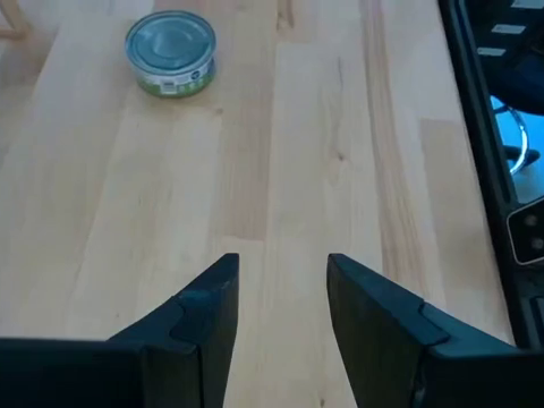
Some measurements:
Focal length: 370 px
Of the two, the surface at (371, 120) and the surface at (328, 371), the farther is the surface at (371, 120).
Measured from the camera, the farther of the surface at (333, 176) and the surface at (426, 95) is the surface at (426, 95).
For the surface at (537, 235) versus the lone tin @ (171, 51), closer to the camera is the surface at (537, 235).
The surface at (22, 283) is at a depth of twenty-six centimetres.
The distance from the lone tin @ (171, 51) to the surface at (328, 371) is thirty centimetres.
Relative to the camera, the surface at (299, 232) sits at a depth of thirty centimetres.
